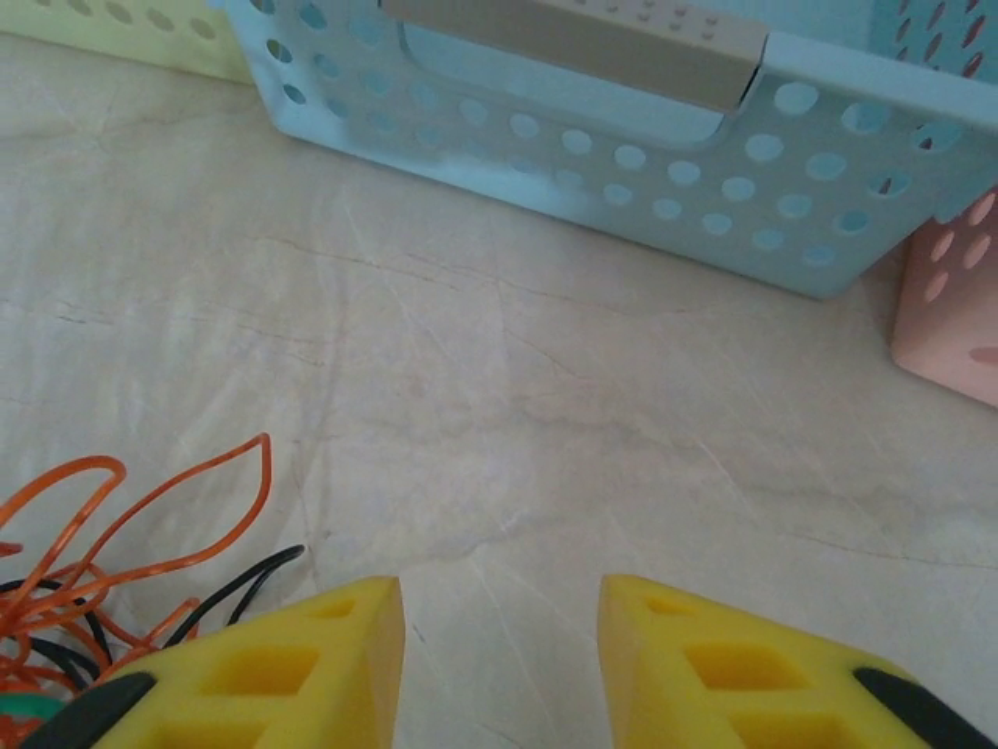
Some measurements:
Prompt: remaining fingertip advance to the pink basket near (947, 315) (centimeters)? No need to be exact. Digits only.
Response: 8

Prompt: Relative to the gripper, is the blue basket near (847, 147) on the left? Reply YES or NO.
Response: NO

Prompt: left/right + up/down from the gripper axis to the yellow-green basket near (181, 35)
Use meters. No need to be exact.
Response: left by 0.11, up by 0.09

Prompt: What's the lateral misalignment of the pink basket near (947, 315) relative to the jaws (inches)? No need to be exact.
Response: right by 5

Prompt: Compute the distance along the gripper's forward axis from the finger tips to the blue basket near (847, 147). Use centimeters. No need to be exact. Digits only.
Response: 7

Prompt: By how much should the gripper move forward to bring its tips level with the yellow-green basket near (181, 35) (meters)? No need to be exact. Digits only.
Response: 0.16

